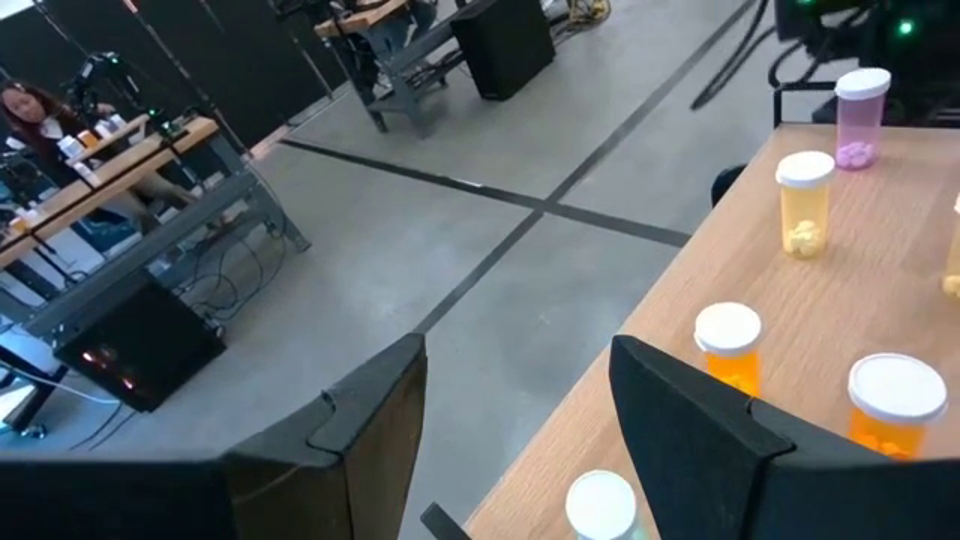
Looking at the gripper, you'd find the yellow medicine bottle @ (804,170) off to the right in this shot.
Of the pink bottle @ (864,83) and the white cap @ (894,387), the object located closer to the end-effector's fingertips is the white cap.
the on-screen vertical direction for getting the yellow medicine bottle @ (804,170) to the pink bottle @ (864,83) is up
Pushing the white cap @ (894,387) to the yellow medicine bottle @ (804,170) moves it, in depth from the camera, farther
